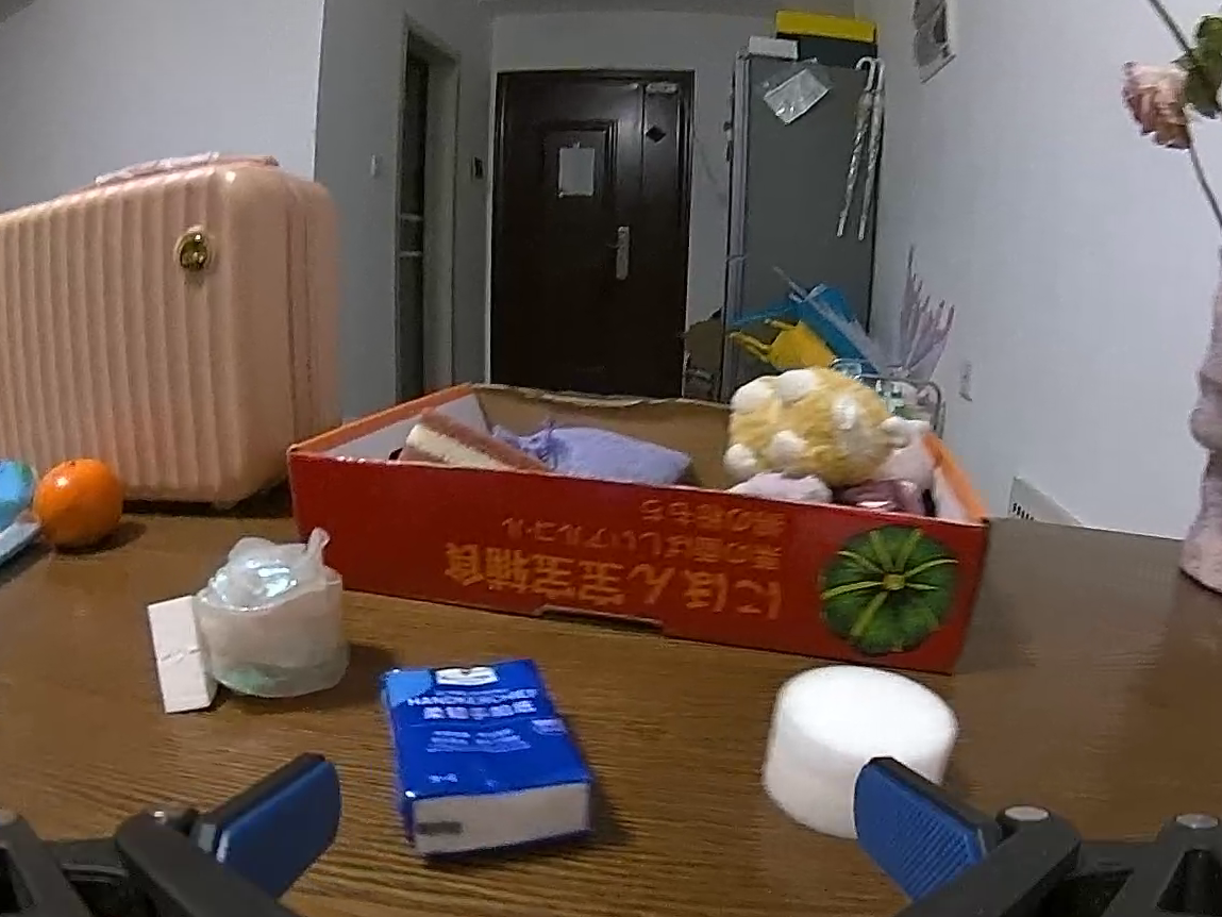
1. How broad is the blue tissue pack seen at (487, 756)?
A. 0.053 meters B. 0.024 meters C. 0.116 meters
A
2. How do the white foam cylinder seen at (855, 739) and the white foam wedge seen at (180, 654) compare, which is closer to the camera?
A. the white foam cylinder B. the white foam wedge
A
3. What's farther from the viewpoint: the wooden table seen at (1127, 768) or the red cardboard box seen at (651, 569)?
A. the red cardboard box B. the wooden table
A
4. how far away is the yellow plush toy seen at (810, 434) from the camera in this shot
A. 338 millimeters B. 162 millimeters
A
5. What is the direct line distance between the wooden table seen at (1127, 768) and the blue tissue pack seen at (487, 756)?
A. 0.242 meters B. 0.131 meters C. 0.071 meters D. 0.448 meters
A
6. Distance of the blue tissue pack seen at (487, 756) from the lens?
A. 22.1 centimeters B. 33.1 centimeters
A
